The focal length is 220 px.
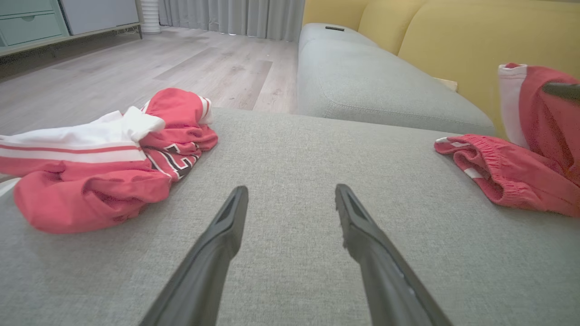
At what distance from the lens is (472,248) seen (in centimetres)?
20.2

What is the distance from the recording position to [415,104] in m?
0.62

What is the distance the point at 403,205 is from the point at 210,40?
3204mm

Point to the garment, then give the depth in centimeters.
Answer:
(507, 177), 23.9 centimeters

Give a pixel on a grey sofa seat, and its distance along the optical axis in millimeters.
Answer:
[362, 85], 660 millimeters

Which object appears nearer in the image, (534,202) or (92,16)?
(534,202)

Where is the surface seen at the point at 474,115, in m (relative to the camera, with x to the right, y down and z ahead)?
(0.544, -0.170, 0.635)

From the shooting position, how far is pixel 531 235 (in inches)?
8.68

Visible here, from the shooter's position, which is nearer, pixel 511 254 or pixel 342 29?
pixel 511 254

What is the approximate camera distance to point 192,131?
24.8 cm

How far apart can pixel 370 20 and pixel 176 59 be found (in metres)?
1.82

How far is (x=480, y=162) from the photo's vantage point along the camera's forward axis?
0.860 ft

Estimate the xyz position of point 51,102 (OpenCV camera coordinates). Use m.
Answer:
(-1.234, -0.366, 1.076)

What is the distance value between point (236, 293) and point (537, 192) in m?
0.32

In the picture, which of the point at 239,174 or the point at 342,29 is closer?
the point at 239,174

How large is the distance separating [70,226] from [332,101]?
590 millimetres

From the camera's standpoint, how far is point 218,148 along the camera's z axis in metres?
0.28

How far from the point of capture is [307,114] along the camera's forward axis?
71.3 centimetres

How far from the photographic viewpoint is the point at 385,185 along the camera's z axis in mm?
256
